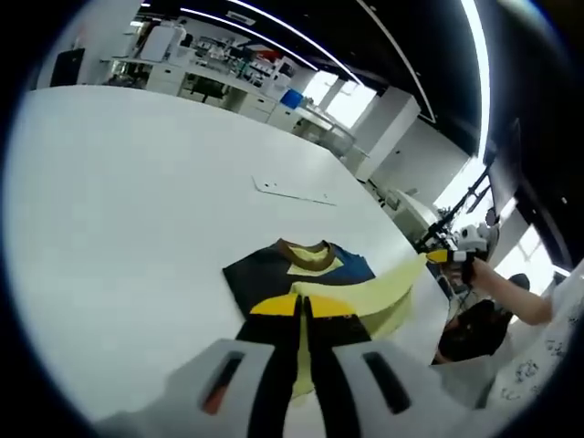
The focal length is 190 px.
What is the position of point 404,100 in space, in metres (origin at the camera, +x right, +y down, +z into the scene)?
(2.389, -2.598, 3.392)

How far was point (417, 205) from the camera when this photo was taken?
2.405 metres

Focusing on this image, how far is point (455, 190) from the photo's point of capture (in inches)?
140.44

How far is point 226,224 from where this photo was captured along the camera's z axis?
0.309 m

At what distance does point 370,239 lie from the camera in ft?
1.937

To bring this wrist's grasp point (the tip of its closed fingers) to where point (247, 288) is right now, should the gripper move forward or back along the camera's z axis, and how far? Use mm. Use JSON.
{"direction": "forward", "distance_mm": 109}

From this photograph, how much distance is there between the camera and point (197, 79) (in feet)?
6.860

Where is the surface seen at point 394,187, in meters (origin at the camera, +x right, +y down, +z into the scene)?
(2.536, -0.713, 4.740)

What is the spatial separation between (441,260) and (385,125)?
172.67 inches

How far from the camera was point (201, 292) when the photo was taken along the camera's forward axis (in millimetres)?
200

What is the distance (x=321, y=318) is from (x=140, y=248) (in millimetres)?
240

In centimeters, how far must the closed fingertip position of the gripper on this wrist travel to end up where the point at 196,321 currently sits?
14.3

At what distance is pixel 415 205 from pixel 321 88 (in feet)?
18.966

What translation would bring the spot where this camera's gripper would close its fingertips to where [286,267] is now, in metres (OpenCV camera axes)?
(-0.020, 0.037, 0.181)

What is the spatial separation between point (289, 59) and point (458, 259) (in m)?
7.977

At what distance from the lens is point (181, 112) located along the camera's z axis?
0.515 m

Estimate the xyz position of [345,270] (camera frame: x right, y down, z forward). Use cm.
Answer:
(9.3, 11.7, 38.1)

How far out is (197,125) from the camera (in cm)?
50.9

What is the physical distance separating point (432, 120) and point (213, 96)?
507.6 centimetres

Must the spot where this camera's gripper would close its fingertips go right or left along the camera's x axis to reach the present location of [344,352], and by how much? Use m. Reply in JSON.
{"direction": "right", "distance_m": 0.018}

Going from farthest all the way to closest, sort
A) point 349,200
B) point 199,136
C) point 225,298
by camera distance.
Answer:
point 349,200 > point 199,136 > point 225,298

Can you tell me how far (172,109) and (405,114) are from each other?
4683 millimetres

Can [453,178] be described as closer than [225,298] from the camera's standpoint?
No

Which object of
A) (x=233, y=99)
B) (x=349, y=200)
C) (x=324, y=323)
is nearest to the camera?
(x=324, y=323)

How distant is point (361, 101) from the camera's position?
5.048 meters

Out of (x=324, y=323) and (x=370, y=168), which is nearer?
(x=324, y=323)

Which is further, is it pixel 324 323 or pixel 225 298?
pixel 225 298
